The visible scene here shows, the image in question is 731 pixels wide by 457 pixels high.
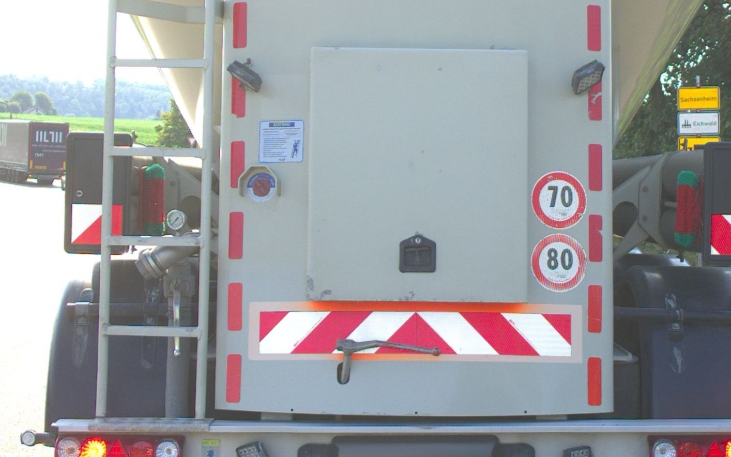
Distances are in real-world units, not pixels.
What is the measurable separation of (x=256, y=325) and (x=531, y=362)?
0.94 m

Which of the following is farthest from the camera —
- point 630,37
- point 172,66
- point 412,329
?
point 630,37

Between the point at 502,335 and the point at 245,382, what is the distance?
87 centimetres

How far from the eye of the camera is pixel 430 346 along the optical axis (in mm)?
5863

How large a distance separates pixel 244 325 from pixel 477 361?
792 millimetres

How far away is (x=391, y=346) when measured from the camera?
5.87 meters

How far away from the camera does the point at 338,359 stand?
590 centimetres

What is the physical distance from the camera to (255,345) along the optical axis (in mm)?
6073

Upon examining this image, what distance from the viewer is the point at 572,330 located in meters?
5.93

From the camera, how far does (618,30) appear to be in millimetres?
6203

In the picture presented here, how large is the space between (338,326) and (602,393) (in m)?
0.91

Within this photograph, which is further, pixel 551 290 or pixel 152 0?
pixel 152 0

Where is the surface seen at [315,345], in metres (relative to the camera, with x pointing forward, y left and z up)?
(5.90, 0.17, -0.39)

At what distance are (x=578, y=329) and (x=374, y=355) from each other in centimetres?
69

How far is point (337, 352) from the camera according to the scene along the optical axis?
5.91 meters

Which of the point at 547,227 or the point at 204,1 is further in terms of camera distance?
the point at 204,1

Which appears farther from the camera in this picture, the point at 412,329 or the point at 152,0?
the point at 152,0

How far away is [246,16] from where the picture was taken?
6.15 m

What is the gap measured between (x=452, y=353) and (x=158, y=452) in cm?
103

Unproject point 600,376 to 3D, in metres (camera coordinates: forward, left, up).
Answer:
(5.95, -0.79, -0.50)

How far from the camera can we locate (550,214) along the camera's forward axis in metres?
5.93

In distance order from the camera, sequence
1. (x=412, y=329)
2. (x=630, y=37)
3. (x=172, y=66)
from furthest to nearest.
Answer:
(x=630, y=37)
(x=172, y=66)
(x=412, y=329)

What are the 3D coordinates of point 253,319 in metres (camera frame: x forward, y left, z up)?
(5.98, 0.38, -0.30)
